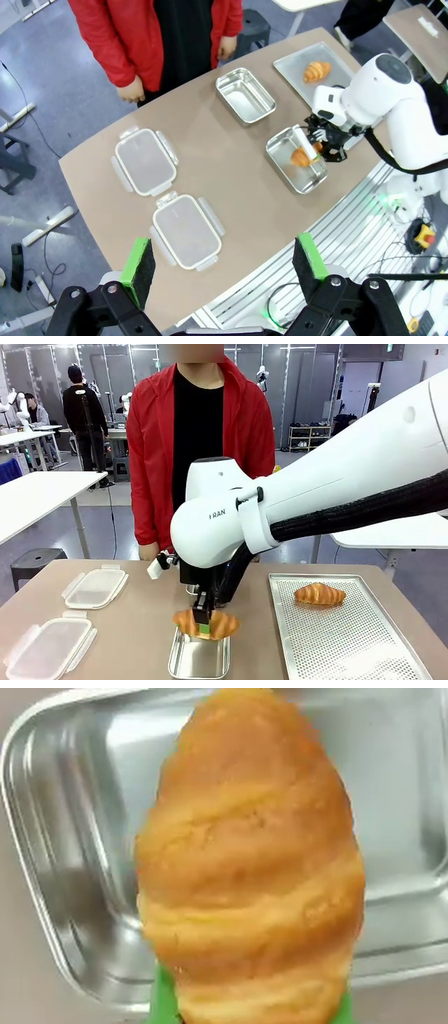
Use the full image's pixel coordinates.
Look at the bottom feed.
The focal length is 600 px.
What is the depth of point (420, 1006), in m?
0.30
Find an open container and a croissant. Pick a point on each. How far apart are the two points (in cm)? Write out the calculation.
Open container: pixel (444, 743), depth ≈ 24.2 cm
Croissant: pixel (249, 892), depth ≈ 10.6 cm
Gap across the image ≈ 9.3 cm
Depth gap = 24.2 - 10.6 = 13.6 cm
Distance = sqrt(gap across the image^2 + depth gap^2) = sqrt(9.3^2 + 13.6^2) = 16.5 cm
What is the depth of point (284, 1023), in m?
0.11
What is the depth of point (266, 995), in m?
0.11
